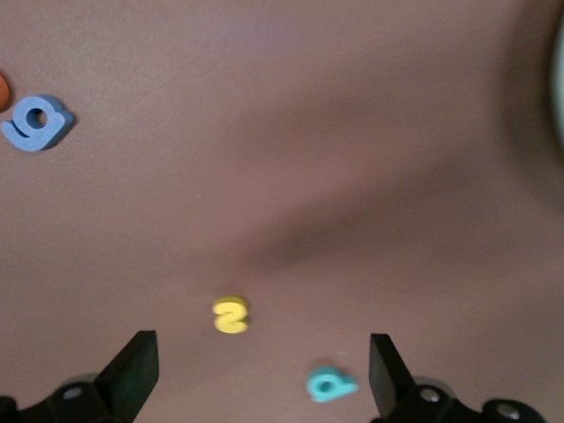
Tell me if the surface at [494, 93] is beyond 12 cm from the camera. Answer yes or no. yes
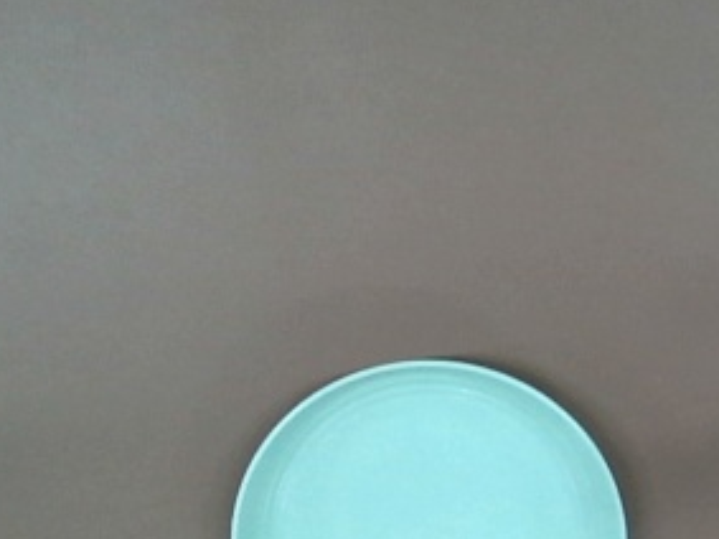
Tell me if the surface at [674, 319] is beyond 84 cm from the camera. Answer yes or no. no
